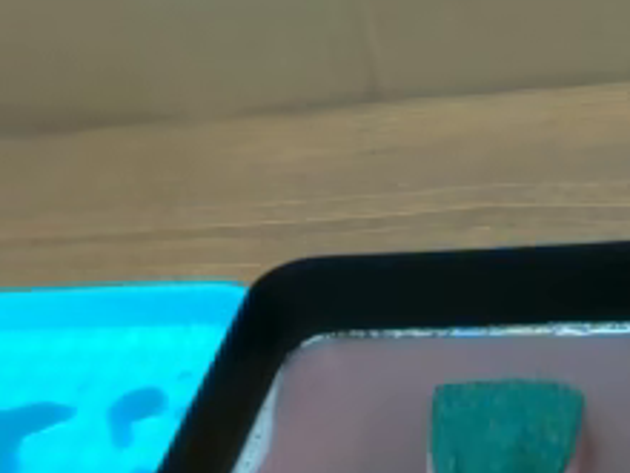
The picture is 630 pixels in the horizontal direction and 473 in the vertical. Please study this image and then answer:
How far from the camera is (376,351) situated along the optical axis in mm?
412

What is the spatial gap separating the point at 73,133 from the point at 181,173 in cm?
14.8

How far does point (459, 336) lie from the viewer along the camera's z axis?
0.406m

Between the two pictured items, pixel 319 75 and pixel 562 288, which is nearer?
pixel 562 288

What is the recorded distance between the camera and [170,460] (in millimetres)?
334

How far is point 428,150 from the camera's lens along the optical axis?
572mm

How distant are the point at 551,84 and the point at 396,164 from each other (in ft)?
0.432

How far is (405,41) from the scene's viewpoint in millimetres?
617

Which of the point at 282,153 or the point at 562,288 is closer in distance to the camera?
the point at 562,288

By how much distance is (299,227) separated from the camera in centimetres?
52.5

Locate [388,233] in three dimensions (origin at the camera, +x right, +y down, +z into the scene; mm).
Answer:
(40, -2, 498)

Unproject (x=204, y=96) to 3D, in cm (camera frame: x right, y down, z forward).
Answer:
(-7.9, -10.4, 68.5)

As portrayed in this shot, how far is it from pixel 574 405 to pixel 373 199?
238 millimetres

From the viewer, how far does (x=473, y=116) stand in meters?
0.598

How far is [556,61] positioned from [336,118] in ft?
0.512

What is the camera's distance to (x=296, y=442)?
1.232 feet

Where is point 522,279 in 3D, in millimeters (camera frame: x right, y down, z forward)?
(88, 18, 389)

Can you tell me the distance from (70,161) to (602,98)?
37.4 cm

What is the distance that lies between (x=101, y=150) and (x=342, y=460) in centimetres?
38.8

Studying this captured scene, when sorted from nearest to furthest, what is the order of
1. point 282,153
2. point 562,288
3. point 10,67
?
point 562,288, point 282,153, point 10,67

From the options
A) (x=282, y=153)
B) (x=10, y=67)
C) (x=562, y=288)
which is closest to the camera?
(x=562, y=288)

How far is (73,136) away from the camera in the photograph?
71.7cm
